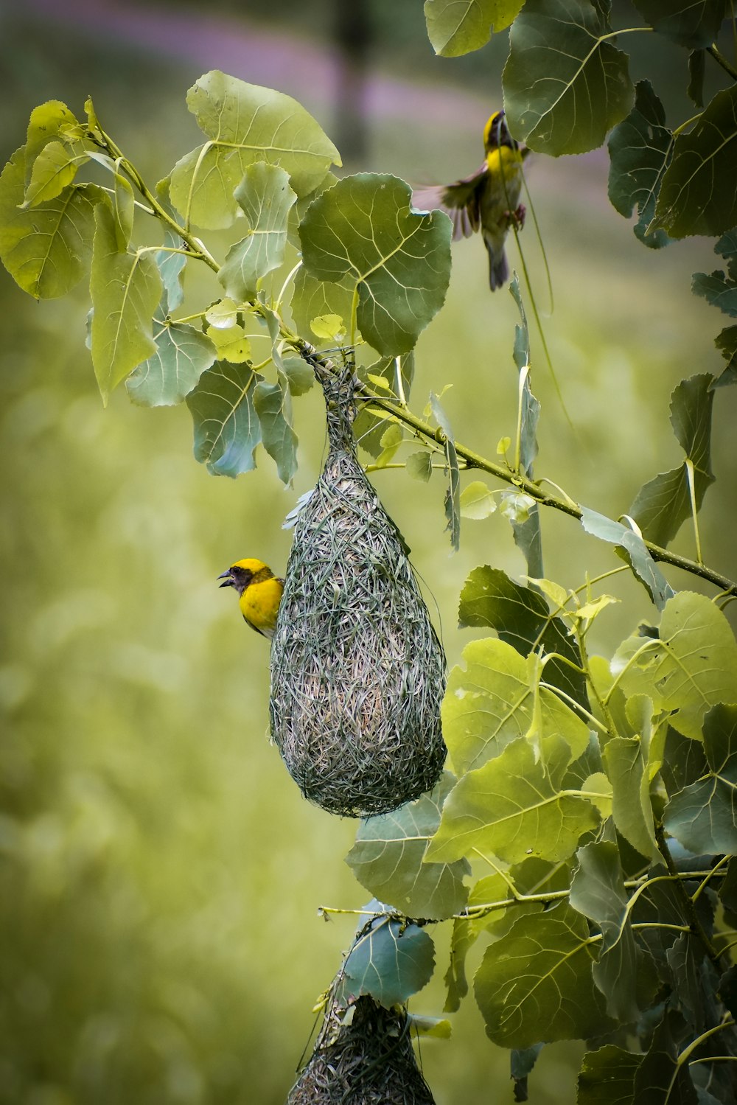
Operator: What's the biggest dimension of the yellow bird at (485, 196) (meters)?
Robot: About 0.15 m.
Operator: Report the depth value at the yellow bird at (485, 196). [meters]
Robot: Estimated at 1.21 m.
